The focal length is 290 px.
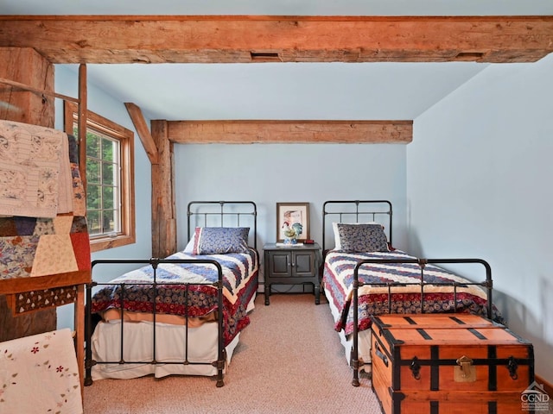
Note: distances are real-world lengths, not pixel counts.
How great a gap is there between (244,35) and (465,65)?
1876mm

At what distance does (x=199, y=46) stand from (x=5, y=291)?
5.50ft

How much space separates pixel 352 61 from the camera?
1883 mm

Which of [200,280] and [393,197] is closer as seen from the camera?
[200,280]

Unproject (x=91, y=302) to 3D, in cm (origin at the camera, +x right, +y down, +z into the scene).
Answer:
(-133, 68, 206)

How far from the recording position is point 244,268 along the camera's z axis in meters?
2.99

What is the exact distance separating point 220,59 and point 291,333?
7.95ft

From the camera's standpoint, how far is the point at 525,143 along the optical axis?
2059 millimetres

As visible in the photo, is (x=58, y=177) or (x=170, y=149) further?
(x=170, y=149)

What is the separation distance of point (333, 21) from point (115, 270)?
9.38 feet

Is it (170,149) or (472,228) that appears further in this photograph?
(170,149)

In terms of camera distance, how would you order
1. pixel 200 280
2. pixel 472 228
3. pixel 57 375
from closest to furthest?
pixel 57 375 < pixel 200 280 < pixel 472 228

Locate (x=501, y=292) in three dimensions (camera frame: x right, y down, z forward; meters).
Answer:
(1.77, 0.67, 2.25)

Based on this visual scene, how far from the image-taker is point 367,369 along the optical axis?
6.88 feet

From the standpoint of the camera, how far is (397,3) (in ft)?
5.40

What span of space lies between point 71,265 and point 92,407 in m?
0.95

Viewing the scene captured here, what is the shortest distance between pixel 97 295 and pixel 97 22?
5.96 ft

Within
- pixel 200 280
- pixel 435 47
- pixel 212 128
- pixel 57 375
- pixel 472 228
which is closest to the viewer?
pixel 57 375

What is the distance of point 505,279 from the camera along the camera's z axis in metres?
2.20

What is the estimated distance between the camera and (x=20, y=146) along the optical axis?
1.46 metres

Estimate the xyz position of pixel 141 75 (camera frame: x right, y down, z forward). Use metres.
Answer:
(-1.18, -1.15, 2.51)

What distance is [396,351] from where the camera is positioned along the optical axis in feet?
5.07

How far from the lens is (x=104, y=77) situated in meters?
2.55
